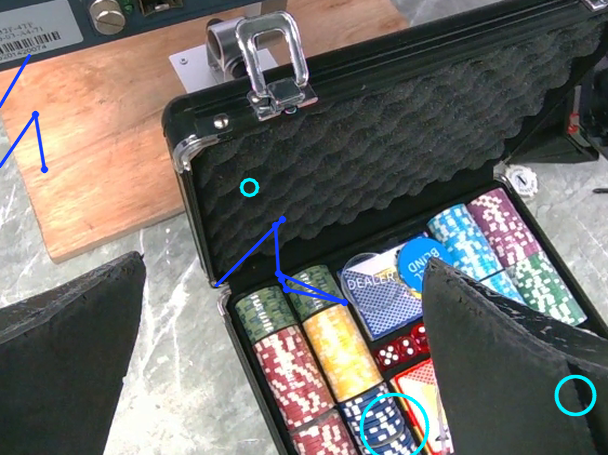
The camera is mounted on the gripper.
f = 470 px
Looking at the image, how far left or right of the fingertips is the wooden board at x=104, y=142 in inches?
Left: 7.2 inches.
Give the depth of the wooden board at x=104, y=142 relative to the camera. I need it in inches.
17.4 inches.
